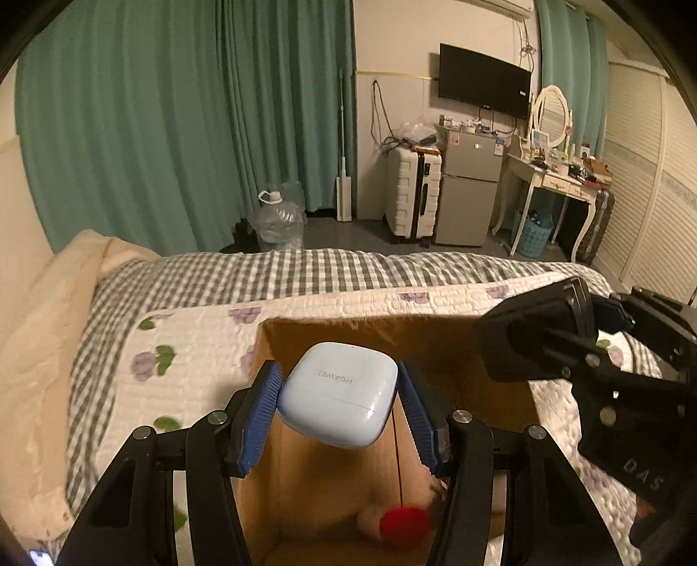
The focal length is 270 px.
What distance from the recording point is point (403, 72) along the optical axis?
129.8 centimetres

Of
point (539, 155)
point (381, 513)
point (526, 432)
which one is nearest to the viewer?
point (526, 432)

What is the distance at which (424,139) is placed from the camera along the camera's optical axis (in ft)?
4.35

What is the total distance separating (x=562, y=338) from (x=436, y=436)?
0.226ft

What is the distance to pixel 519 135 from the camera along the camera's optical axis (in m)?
1.40

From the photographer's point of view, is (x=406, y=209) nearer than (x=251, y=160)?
Yes

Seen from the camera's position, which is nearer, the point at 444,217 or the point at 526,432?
the point at 526,432

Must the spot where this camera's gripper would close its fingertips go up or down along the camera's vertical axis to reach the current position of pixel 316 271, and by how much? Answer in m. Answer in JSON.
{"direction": "up", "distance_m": 0.074}

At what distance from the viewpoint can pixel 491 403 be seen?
0.22 metres

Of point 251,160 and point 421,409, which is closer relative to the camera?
point 421,409

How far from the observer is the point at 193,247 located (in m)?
1.35

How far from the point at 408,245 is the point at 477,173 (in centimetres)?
70.0

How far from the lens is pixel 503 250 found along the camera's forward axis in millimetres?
1705

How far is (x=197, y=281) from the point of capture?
1.282 feet

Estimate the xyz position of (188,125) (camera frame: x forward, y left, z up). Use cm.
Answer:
(109.4, 83.8, 96.9)

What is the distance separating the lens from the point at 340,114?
1621 mm

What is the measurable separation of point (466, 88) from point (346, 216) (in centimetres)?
139.1

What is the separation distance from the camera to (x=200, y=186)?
135.4 centimetres

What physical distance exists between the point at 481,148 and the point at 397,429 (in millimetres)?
1683

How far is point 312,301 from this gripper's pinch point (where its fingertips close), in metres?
0.23

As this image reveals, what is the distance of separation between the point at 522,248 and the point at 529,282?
1.65 m

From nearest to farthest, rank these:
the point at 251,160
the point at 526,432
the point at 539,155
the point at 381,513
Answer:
the point at 526,432
the point at 381,513
the point at 539,155
the point at 251,160

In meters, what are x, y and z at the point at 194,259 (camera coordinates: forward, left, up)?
(0.440, 0.264, 0.071)

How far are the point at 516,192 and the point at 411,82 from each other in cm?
113.5

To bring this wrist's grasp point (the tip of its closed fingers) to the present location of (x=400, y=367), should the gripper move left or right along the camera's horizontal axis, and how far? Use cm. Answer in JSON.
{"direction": "right", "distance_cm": 2.8}

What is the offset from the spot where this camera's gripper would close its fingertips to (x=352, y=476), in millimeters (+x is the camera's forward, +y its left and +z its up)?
(89, -14, -139)

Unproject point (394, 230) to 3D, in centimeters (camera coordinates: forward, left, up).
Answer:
(169.6, -37.2, 44.1)
